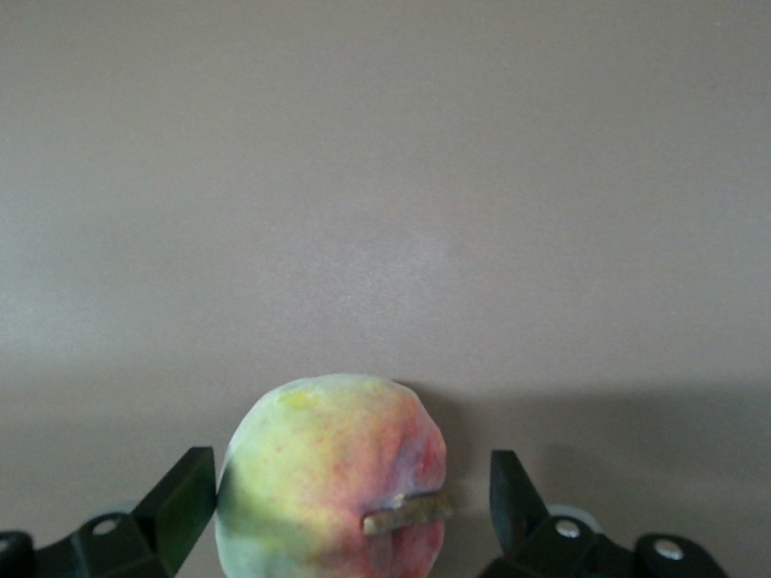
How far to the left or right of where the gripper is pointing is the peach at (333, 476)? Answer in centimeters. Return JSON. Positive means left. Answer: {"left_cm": 0.5}
